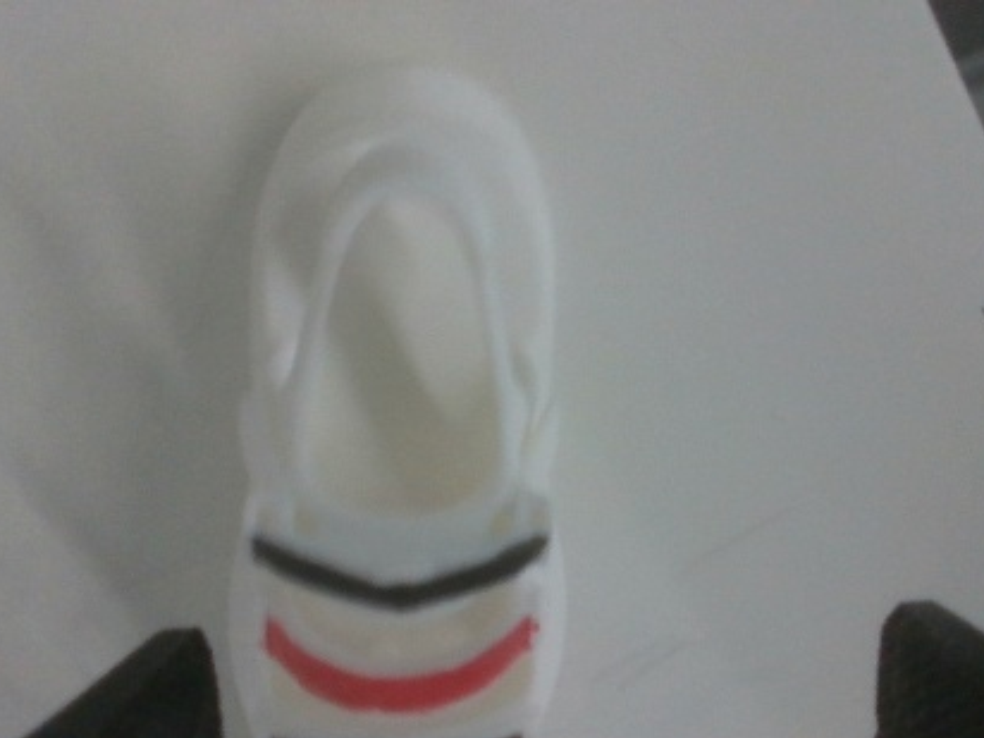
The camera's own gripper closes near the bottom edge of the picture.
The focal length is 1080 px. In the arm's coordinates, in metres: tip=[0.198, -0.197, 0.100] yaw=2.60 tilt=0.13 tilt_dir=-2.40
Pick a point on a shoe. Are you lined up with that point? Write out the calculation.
Shoe: pixel (397, 454)
Spot straight below the gripper: (533, 550)
Gap right in the image: about -0.022 m
Gap up in the image: about 0.012 m
Image right, in the arm's axes = (cos(yaw), sin(yaw)) = (cos(2.60), sin(2.60)) = (-0.857, 0.516)
Image up, in the arm's axes = (-sin(yaw), cos(yaw)) = (-0.516, -0.857)
Move = gap right * image right + gap up * image up = -0.022 * (-0.857, 0.516) + 0.012 * (-0.516, -0.857) = (0.013, -0.022) m
New position = tip + move = (0.198, -0.197) + (0.013, -0.022) = (0.211, -0.219) m
Length of the move = sqrt(0.013^2 + (-0.022)^2) = 0.026 m
Lined up (within 0.02 m)? 0.026 >= 0.02, so no
